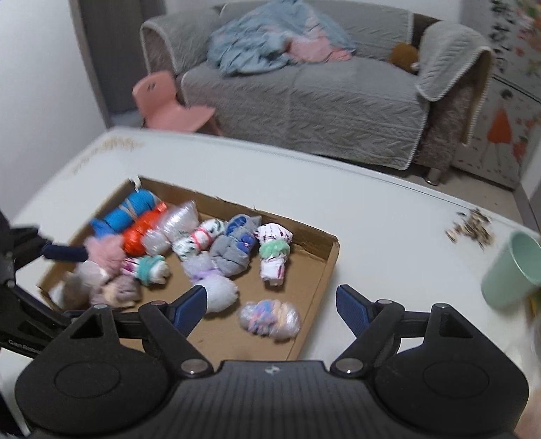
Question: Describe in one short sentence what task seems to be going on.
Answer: The gripper seems to be sorting or picking up small rolled fabric bundles that look like socks in a cardboard box.

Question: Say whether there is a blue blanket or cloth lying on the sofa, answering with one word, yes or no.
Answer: Yes

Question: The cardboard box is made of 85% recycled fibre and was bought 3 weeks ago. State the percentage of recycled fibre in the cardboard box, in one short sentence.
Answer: The cardboard box is made of 85% recycled fibre.

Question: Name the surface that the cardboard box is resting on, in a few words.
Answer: A white tabletop

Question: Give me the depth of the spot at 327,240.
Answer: 0.276 meters

